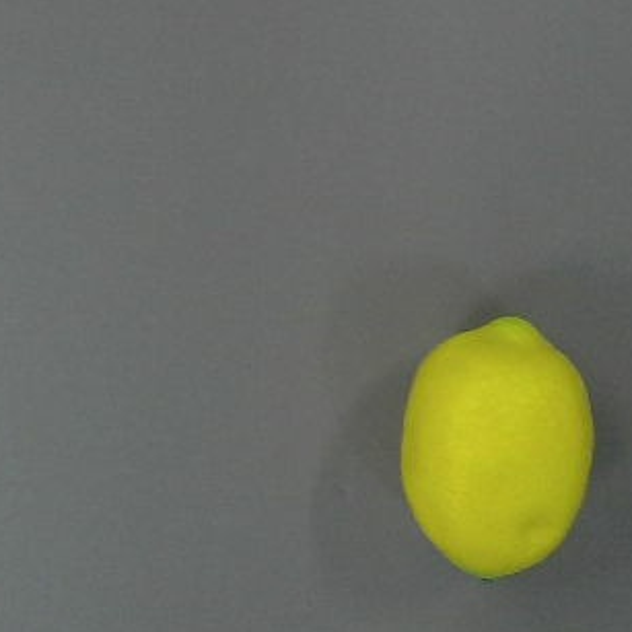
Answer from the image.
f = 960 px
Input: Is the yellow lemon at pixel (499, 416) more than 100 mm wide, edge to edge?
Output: nope
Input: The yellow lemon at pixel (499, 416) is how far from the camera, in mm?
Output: Around 305 mm.
